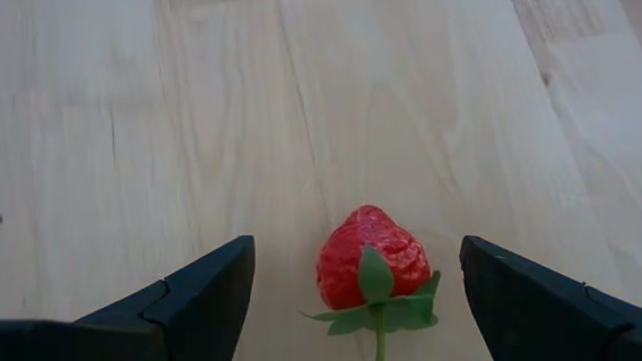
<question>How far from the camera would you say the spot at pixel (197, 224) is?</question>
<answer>12.2 cm</answer>
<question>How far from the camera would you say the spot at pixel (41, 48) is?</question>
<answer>13.5 cm</answer>
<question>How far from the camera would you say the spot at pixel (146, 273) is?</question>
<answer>11.6 cm</answer>
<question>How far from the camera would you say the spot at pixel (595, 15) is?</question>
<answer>16.2 cm</answer>
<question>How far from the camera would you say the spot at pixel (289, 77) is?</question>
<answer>14.1 cm</answer>
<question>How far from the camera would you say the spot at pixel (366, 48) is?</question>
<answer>14.7 cm</answer>
